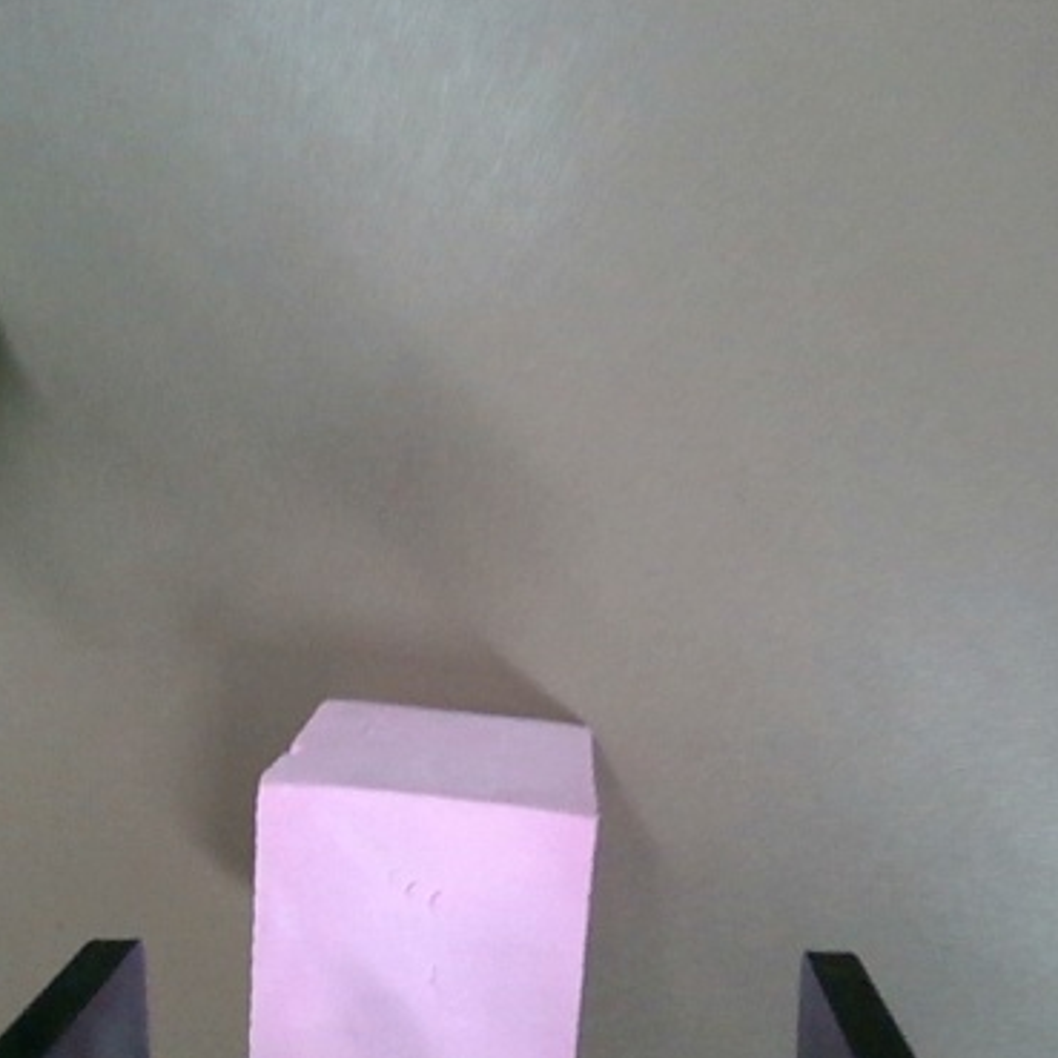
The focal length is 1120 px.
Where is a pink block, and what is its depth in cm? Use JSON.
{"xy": [425, 838], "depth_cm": 20.4}
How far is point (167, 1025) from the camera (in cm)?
27.8
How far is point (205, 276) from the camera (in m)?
0.249
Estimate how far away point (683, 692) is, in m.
0.261
